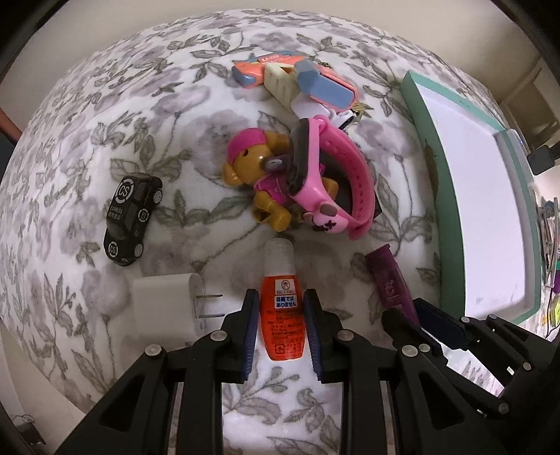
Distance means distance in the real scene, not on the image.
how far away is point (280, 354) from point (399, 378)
About 2.9 inches.
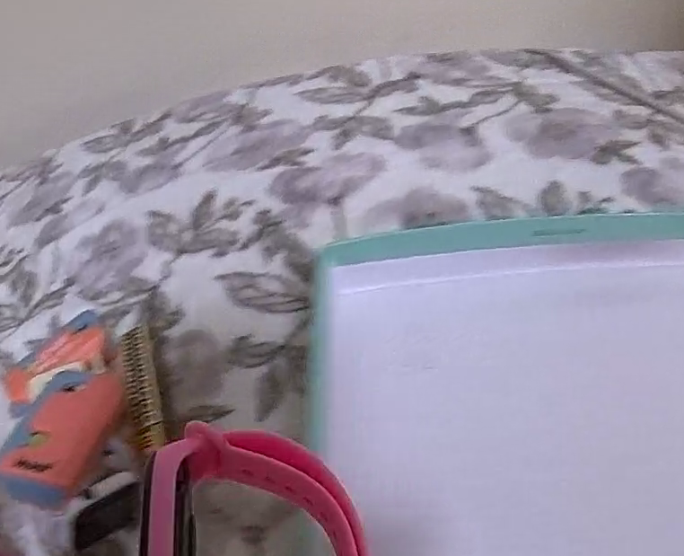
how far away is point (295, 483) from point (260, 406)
About 5.4 inches.
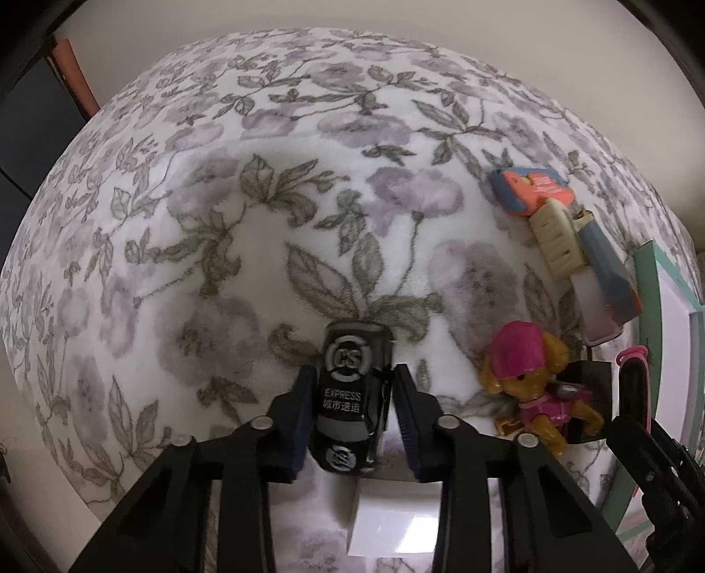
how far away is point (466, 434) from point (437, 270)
About 4.0 inches.
